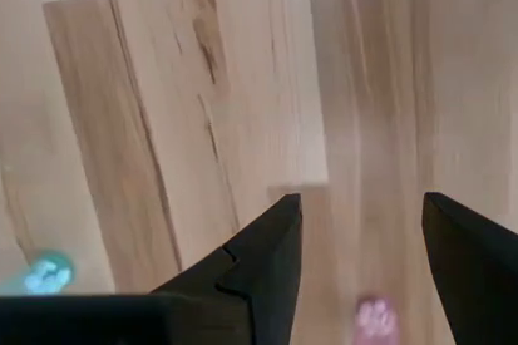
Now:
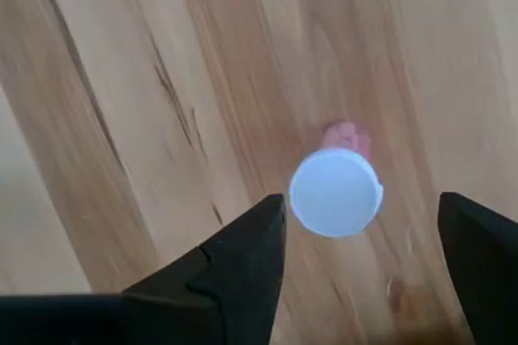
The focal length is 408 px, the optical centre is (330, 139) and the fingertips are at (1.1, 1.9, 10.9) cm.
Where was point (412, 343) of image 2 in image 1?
out of view
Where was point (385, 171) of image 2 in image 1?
[403, 343]
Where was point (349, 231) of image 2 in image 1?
out of view
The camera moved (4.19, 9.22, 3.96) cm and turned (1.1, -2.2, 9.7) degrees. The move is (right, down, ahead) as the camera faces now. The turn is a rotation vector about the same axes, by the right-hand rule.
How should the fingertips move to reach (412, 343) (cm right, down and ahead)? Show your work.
In image 1: out of view, so can't triangulate
Estimated depth ≈ 20.0 cm
Right of the camera = (x - centre x) × depth / focal length = (412 - 330) × 20.0 / 408 = 4.0 cm
Down from the camera = (y - centre y) × depth / focal length = (343 - 139) × 20.0 / 408 = 10.0 cm
Offset = (right, down, depth) - fingertips = (4.0, 10.0, 20.0) - (1.1, 1.9, 10.9) = (2.9, 8.1, 9.1) cm
Would closing now pinch that exact spot? no
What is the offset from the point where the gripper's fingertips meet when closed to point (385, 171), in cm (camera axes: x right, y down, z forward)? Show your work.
In image 1: (403, 343)
Lens distortion: small
With the camera's turn undone = (403, 343) rotated by (-1.1, 2.2, -9.7) degrees = (455, 338)
Shift in y = 338 - 171 = 167 px
Pixels from centre = 338 - 139 = 199 px
Depth = (focal length × move down - pixels from centre × move ahead) / shift = (408 × 9.22 - 199 × 3.96) / 167 = (3761.76 - 788.04) / 167 = 2973.72 / 167 = 17.8 cm
Right of the camera = (x - centre x) × depth / focal length = (385 - 330) × 17.8 / 408 = 2.4 cm
Down from the camera = (y - centre y) × depth / focal length = (171 - 139) × 17.8 / 408 = 1.4 cm
Offset = (right, down, depth) - fingertips = (2.4, 1.4, 17.8) - (1.1, 1.9, 10.9) = (1.3, -0.5, 6.9) cm
Would closing now pinch that exact spot? no
